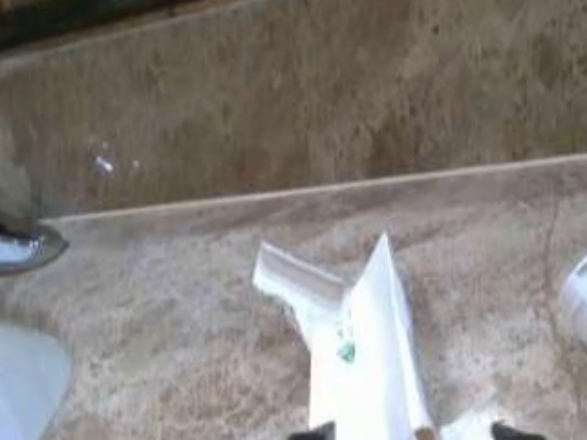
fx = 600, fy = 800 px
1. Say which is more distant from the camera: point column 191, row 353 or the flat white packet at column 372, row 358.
Point column 191, row 353
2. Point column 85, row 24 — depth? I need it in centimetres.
55.4 cm
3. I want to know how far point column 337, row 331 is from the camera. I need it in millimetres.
288 mm
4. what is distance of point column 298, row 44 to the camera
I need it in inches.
18.6 in
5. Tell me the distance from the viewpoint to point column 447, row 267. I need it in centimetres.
35.1 cm
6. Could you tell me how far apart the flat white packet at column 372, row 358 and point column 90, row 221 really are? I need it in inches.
16.6 in
